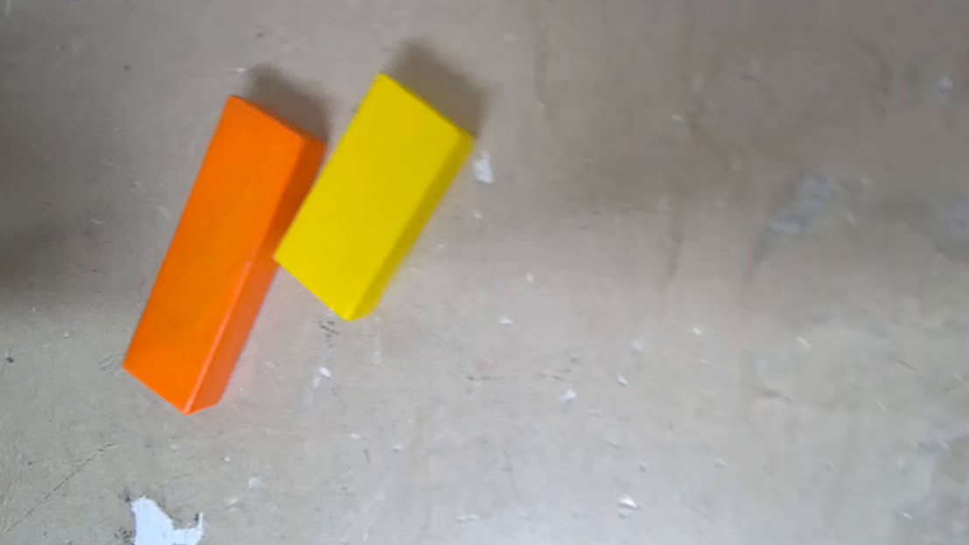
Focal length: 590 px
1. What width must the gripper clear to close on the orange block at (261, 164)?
About 3.2 cm.
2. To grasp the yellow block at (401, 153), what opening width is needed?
About 3.2 cm.
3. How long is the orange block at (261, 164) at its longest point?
About 8.9 cm.
